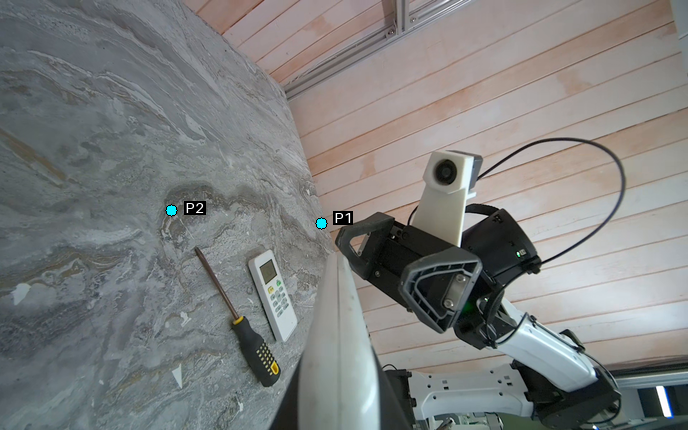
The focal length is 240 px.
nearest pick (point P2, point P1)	Point P2.
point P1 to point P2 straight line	454 mm.
